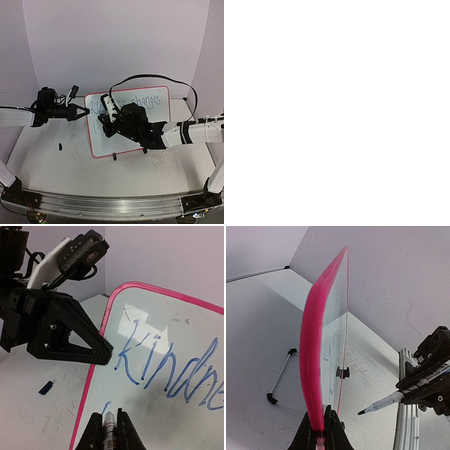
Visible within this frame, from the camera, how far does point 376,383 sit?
50.1 centimetres

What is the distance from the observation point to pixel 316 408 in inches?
2.32

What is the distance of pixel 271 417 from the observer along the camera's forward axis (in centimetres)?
25.1

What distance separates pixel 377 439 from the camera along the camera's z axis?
0.344 meters

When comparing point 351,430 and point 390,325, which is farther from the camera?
point 390,325

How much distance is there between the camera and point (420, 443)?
41.0 cm

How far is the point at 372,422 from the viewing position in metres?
0.379

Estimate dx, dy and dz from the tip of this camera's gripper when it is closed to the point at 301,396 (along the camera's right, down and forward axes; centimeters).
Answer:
(-6.8, 7.6, 22.7)

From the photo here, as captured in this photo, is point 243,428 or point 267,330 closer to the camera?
point 243,428

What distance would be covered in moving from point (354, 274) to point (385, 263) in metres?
0.155

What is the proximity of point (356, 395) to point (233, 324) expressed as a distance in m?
0.373

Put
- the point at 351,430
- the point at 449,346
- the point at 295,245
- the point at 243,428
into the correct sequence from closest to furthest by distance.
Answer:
1. the point at 449,346
2. the point at 243,428
3. the point at 351,430
4. the point at 295,245

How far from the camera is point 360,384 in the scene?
1.486 feet

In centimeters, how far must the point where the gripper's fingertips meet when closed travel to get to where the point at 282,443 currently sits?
21.2

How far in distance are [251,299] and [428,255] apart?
0.712 metres

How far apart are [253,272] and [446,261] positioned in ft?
2.724

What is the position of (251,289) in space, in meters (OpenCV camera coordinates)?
(-0.287, -0.164, 0.459)

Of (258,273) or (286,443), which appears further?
(258,273)

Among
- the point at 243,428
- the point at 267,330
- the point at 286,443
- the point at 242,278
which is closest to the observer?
the point at 243,428

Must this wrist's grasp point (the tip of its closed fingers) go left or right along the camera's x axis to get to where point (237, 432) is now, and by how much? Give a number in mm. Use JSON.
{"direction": "left", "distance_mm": 153}

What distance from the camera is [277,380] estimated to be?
31.3cm

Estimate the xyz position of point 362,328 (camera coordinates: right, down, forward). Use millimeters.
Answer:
(110, -40, 708)

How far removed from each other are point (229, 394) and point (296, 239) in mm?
709

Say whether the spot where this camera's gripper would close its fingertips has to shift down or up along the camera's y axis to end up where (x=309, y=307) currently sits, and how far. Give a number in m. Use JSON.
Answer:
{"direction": "up", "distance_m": 0.059}

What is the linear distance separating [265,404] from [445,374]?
0.288 m

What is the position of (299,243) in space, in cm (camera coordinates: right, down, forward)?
(-18.4, -48.0, 69.6)

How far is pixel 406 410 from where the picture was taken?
0.473 m
